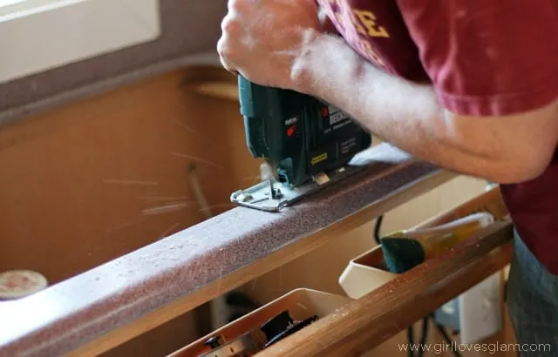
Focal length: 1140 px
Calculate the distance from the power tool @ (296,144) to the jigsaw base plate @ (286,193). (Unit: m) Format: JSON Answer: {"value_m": 0.06}
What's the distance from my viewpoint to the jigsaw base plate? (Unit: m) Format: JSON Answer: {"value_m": 1.27}
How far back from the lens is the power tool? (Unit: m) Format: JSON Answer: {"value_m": 1.24}
